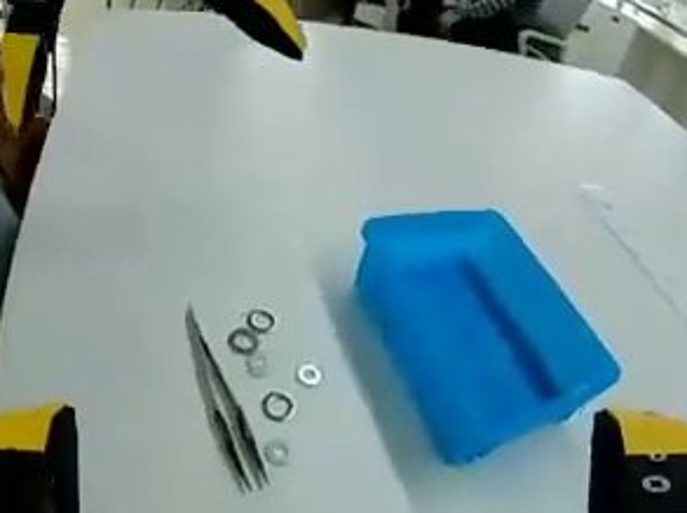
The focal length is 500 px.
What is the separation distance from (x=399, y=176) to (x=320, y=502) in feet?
1.06

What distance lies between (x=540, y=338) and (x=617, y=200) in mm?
331

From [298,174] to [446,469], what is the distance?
0.28m

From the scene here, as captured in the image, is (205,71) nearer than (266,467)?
No

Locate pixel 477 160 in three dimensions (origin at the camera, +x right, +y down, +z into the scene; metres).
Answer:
(0.152, -0.107, 0.542)

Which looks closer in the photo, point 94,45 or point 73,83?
point 73,83

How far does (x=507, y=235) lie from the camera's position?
1.210 feet

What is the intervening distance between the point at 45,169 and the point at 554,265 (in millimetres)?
460

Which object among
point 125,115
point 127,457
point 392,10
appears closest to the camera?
point 127,457

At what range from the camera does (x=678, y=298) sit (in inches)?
17.38

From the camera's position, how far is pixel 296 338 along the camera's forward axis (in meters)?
0.31

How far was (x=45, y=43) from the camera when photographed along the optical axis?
0.19 meters

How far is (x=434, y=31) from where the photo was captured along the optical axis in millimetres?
2189

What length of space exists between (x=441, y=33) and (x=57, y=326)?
2273mm

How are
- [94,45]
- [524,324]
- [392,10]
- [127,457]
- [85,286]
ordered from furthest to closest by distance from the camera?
[392,10] → [94,45] → [524,324] → [85,286] → [127,457]

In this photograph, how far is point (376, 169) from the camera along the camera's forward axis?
47.7 cm

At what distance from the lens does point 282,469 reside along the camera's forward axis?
0.25 meters

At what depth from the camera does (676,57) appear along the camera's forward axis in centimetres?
255.1

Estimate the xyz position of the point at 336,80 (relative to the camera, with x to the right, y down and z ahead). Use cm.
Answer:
(-0.9, -22.5, 60.8)

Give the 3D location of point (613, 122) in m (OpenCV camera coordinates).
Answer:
(0.494, -0.229, 0.783)

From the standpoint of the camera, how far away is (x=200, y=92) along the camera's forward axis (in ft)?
1.67

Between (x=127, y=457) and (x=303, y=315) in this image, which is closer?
(x=127, y=457)

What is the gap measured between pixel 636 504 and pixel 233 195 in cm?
37.2
